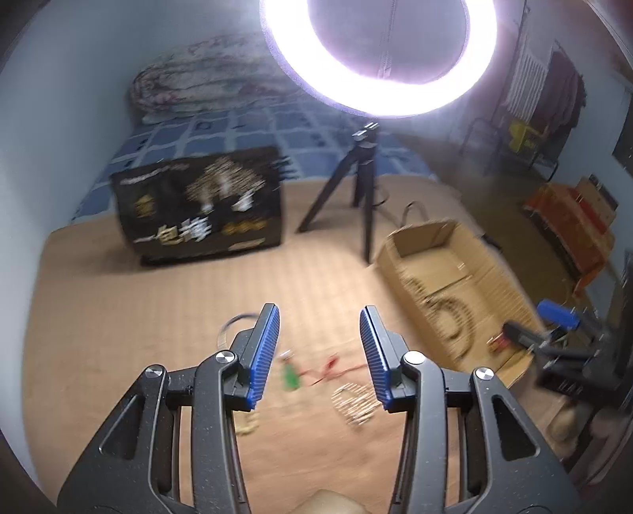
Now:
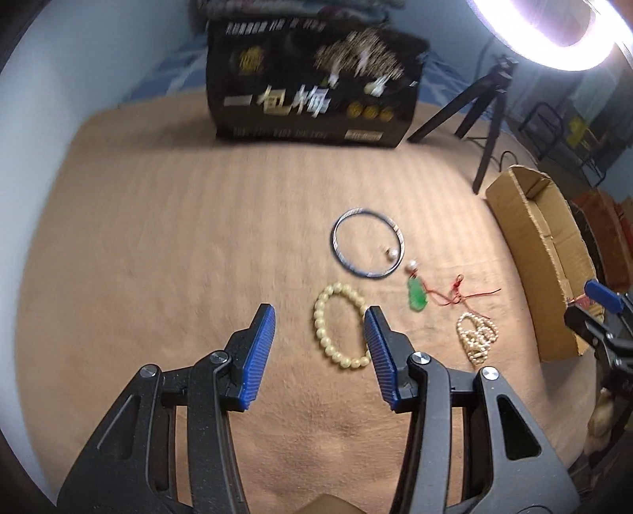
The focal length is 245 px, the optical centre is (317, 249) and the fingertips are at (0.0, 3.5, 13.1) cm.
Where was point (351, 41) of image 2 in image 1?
[209, 173]
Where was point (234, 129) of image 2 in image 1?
[149, 257]
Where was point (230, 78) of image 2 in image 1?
[134, 221]
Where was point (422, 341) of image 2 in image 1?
[298, 413]
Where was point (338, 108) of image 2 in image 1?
[217, 230]
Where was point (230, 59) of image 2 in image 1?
[130, 206]
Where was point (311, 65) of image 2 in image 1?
[186, 200]
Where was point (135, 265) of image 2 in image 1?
[99, 366]
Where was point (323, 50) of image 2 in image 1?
[191, 186]
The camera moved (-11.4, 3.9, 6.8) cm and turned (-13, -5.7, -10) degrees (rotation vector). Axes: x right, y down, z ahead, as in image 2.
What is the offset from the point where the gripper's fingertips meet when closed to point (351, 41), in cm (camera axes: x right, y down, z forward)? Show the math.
Match in image 1: (209, 173)
Lens distortion: too large to triangulate
Depth by eye ≈ 17.6 cm
Right of the camera ≈ 3.3 cm
Down from the camera ≈ -20.8 cm
Offset = (right, down, depth) - fingertips = (3.3, -20.8, 17.6) - (0.0, 3.5, 13.1) = (3.3, -24.3, 4.5) cm
Would closing now pinch that exact spot? no
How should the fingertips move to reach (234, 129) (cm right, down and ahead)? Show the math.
Match in image 1: (149, 257)
Lens distortion: too large to triangulate
Depth by eye ≈ 24.2 cm
Right of the camera ≈ -9.5 cm
Down from the camera ≈ -13.6 cm
Offset = (right, down, depth) - fingertips = (-9.5, -13.6, 24.2) - (0.0, 3.5, 13.1) = (-9.5, -17.1, 11.1) cm
Would closing now pinch that exact spot? no
